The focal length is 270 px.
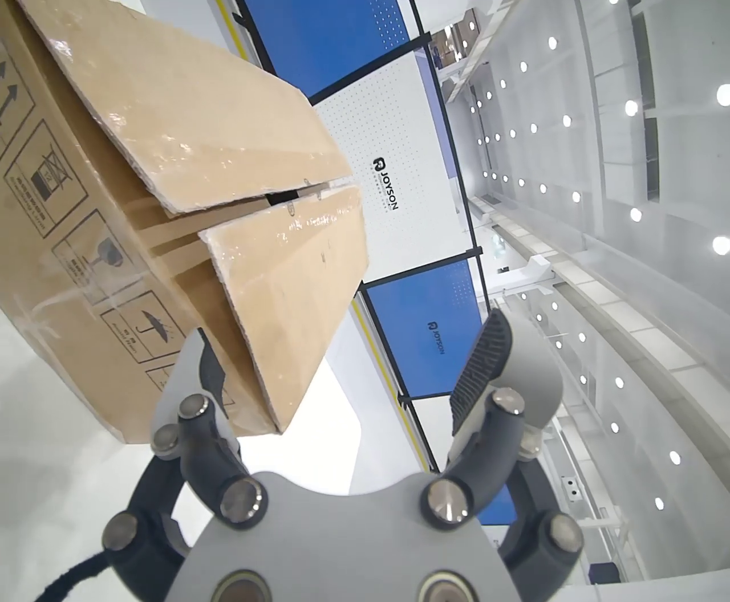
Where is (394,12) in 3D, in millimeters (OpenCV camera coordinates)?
(259, -1852, 1628)

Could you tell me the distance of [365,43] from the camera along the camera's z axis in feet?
5.760

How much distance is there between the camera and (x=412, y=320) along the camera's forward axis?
2.641m

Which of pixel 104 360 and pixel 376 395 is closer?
pixel 104 360

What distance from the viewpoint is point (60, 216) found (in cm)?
12.2

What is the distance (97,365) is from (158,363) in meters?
0.053

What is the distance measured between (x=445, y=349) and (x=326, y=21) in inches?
107.97

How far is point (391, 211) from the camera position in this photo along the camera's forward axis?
229.3cm

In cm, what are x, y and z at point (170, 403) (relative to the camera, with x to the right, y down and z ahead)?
(-6.1, 3.3, 9.1)

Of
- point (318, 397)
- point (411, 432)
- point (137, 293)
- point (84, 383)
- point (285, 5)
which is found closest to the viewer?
point (137, 293)

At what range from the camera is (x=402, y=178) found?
2.151m

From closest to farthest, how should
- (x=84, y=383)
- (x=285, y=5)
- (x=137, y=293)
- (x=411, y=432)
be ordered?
1. (x=137, y=293)
2. (x=84, y=383)
3. (x=285, y=5)
4. (x=411, y=432)

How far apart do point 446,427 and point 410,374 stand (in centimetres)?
79.5

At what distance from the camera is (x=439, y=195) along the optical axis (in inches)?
84.36

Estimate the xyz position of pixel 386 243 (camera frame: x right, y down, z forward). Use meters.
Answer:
(0.268, -0.502, 2.417)

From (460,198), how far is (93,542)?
2.388 metres

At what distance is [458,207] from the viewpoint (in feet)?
7.062

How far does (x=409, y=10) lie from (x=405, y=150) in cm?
83.5

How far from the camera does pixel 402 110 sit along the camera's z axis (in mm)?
1923

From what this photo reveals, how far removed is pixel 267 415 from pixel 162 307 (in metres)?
0.080

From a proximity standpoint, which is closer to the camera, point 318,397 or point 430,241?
point 318,397

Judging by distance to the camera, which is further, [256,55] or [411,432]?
[411,432]

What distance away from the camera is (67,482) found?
0.190 m
